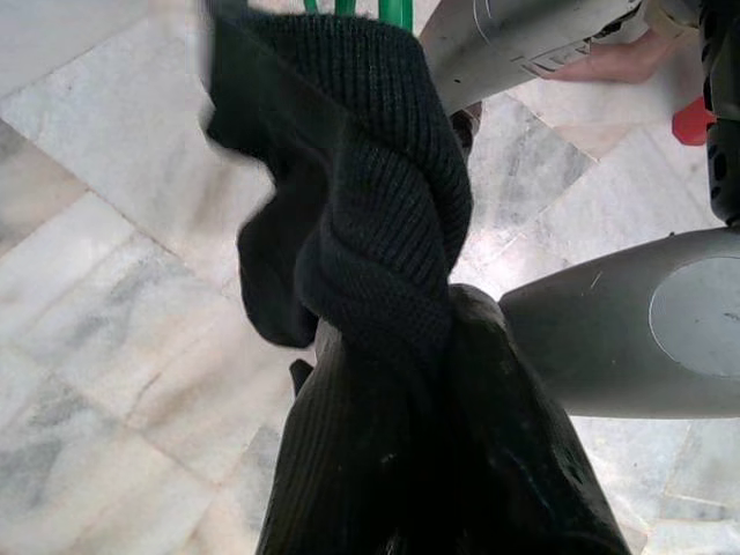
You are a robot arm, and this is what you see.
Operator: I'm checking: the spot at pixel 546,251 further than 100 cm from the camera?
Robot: no
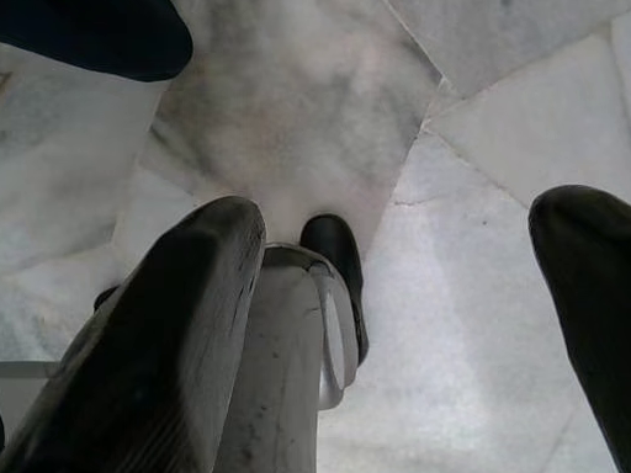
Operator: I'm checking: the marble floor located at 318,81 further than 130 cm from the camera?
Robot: no
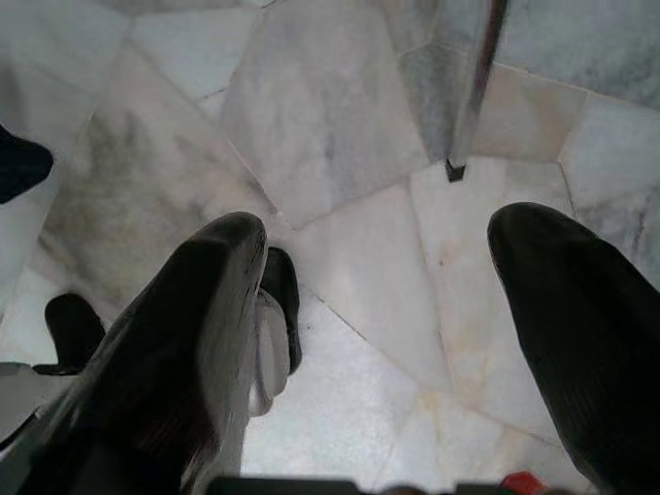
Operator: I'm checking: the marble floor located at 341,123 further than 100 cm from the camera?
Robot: no
